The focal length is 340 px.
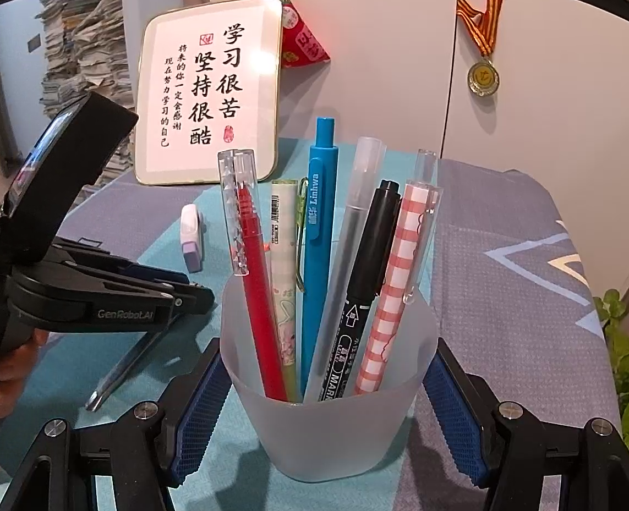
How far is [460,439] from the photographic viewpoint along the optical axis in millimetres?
73

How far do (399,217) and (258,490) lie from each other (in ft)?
0.461

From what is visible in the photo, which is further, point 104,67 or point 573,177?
point 104,67

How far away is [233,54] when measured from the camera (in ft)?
1.132

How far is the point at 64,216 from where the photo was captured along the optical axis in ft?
0.368

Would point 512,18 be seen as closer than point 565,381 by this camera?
No

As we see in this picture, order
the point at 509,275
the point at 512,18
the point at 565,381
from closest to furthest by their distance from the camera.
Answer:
1. the point at 565,381
2. the point at 509,275
3. the point at 512,18

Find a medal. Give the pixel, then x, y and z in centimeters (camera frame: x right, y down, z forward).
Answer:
(483, 77), at (28.3, -30.3, 46.5)

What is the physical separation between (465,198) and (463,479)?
298 millimetres

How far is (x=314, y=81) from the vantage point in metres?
0.610

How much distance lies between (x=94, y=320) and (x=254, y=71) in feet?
1.097

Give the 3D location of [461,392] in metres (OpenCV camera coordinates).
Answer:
(0.040, 0.038, 0.081)

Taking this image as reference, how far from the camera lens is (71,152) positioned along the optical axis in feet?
0.353

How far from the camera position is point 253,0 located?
327 mm

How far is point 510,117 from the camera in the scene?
1.628 feet

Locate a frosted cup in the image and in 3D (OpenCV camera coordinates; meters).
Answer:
(331, 434), at (0.005, 0.058, 0.099)

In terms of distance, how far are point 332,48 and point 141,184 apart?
426mm

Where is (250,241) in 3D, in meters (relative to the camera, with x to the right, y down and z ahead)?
(-0.022, -0.005, 0.118)

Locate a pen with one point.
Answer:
(127, 368)

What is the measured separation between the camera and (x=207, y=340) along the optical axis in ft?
0.694
